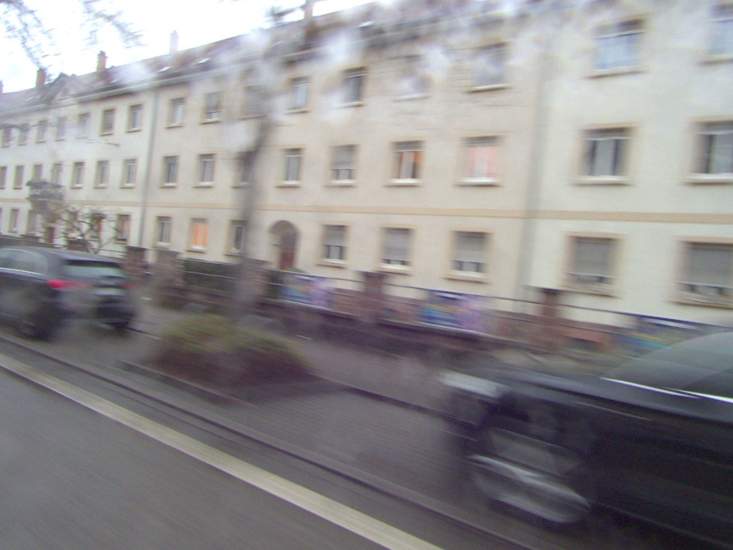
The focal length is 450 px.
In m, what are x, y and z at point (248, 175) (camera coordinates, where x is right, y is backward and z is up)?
(-1.60, -6.18, 1.29)

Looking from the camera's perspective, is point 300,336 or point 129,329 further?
point 300,336

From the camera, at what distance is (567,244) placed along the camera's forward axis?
1324 centimetres

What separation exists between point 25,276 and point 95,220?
753 inches

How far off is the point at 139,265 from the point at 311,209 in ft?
22.1

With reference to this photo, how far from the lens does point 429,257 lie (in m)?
15.5

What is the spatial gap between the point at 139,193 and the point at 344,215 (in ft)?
44.5

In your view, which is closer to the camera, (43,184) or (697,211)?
(697,211)

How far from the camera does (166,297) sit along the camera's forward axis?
13.0 metres

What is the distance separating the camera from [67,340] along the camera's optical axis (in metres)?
7.75

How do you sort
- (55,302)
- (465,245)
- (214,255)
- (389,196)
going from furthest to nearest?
(214,255) > (389,196) > (465,245) > (55,302)

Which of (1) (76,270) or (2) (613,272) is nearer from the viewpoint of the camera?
(1) (76,270)

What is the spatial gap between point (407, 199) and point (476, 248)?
2999 mm

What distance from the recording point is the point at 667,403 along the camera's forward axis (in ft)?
9.62

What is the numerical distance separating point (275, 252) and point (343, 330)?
35.0 feet

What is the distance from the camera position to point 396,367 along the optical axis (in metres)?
7.97

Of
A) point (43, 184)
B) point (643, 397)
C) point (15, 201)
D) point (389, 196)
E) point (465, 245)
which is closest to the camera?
point (643, 397)

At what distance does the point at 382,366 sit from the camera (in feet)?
26.1

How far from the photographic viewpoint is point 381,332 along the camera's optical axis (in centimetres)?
936

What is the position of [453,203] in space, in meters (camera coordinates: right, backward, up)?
(2.90, -15.13, 2.29)

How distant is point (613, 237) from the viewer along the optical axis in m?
12.7

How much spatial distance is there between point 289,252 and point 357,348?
10860 millimetres

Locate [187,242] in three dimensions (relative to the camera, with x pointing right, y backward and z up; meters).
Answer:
(-8.75, -22.11, 1.54)
